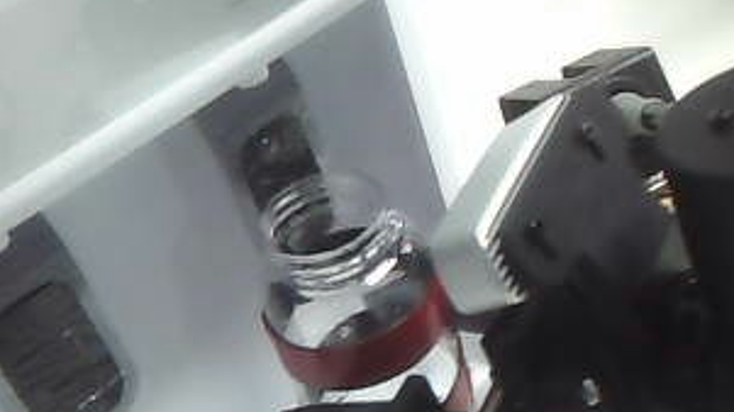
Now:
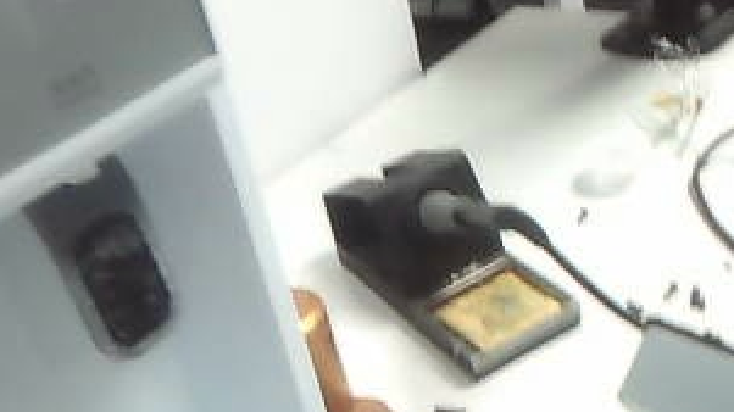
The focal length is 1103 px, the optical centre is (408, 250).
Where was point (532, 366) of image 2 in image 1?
hidden
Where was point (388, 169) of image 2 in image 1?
[569, 70]
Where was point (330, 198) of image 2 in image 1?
[506, 101]
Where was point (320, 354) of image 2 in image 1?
hidden
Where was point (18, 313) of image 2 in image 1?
[192, 223]
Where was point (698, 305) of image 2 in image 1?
out of view
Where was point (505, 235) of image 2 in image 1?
hidden
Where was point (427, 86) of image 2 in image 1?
out of view
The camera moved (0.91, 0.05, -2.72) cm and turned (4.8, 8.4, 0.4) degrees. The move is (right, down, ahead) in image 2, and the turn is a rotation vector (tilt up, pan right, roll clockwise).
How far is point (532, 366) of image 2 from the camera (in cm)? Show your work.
Match in image 1: hidden, so can't triangulate
Estimated depth ~ 56.7 cm
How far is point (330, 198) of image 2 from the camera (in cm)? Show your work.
Match in image 1: (506, 101)
Lens distortion: small
With the camera's turn undone = (506, 101) rotated by (-4.8, -8.4, -0.4) degrees = (343, 195)
Parallax in x = 343 - 330 = 13 px
Pixels from centre = 343 - 408 = -65 px
Depth = (focal length * move right - pixels from centre * move ahead) / parallax = (1103 * 0.91 - (-65) * (-2.72)) / 13 = (1003.73 - 176.8) / 13 = 826.93 / 13 = 63.6 cm
